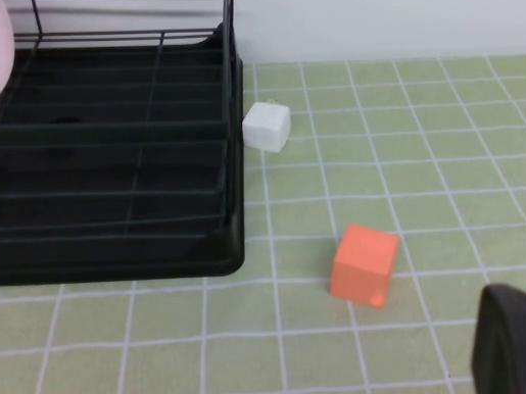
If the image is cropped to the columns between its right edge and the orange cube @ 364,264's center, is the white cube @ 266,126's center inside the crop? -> No.
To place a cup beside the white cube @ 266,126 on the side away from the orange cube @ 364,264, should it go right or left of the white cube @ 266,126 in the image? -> Left.
